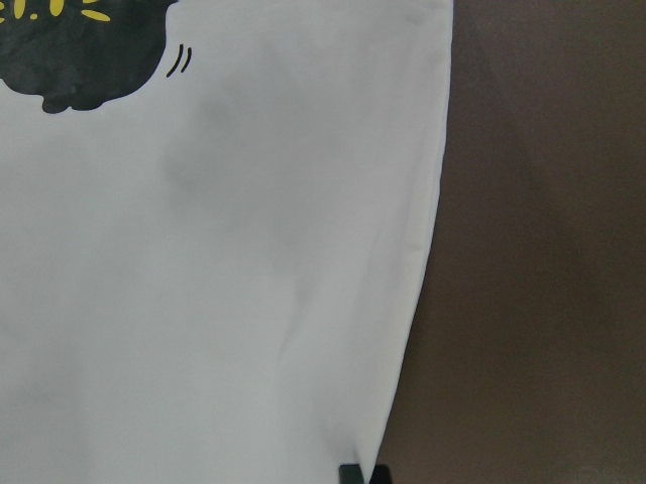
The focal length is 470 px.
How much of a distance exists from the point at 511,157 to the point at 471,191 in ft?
0.081

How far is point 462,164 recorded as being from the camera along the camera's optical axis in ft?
0.778

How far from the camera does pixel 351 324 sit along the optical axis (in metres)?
0.225

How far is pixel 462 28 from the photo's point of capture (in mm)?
240

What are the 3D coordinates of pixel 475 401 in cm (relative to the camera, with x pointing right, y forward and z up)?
(7.5, 23.0, -8.0)

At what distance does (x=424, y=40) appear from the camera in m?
0.241

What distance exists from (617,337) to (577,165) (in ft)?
0.272

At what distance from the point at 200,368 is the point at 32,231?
0.457 feet

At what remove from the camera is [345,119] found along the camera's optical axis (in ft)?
0.809

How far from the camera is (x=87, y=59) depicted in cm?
28.6

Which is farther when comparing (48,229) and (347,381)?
(48,229)

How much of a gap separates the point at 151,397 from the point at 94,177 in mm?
134

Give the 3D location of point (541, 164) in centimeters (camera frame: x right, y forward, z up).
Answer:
(10.6, 22.8, 3.7)

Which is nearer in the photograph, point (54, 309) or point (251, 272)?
point (251, 272)

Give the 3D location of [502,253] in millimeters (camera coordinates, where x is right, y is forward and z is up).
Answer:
(88, 231, -6)

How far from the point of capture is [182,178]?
26.6cm

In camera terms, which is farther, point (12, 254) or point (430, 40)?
point (12, 254)

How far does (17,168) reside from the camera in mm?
293

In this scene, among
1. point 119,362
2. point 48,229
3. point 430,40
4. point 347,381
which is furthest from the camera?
point 48,229

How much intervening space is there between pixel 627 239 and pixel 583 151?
0.046 metres

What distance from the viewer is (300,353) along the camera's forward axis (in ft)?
0.764

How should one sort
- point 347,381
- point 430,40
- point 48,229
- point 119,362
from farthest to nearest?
point 48,229, point 119,362, point 430,40, point 347,381

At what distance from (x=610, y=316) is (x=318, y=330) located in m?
0.138
